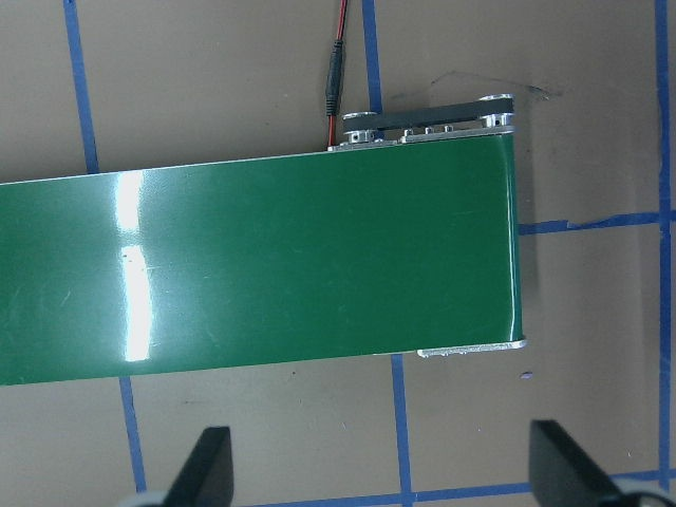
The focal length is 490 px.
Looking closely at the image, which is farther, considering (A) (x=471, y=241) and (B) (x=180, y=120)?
(B) (x=180, y=120)

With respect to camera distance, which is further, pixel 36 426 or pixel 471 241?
pixel 36 426

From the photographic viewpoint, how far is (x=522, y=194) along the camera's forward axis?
415 millimetres

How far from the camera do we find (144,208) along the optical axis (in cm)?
35.9

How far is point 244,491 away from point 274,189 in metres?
0.288

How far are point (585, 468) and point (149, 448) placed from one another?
42.7 cm

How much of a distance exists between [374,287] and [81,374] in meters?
0.233

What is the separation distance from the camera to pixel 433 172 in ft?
1.150

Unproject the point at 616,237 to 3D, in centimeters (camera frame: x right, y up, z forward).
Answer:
(23.4, 1.1, 42.0)

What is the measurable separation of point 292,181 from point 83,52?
0.216 meters

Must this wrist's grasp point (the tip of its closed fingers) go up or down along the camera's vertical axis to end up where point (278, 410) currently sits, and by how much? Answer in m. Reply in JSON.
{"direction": "down", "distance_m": 0.085}

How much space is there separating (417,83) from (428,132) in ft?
0.246

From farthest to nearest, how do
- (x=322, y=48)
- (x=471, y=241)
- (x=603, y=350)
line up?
(x=603, y=350) > (x=322, y=48) > (x=471, y=241)

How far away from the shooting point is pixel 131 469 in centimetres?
45.0

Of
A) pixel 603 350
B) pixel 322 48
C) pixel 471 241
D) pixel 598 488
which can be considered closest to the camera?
pixel 598 488

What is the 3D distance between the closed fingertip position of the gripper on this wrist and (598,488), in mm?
68

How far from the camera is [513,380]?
438mm

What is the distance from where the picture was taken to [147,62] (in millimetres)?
403

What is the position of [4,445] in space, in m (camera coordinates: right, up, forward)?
(-0.314, -0.180, 0.447)

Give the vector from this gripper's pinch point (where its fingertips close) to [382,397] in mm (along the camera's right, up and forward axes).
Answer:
(24, -73, 280)

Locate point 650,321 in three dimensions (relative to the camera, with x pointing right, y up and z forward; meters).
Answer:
(0.270, -0.063, 0.429)

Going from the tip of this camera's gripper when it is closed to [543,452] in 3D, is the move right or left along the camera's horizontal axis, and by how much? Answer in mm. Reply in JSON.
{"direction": "right", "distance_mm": 44}

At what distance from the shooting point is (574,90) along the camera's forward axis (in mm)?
404

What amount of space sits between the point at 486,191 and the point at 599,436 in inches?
10.48

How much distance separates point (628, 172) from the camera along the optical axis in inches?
16.23

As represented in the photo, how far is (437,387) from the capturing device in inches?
17.26
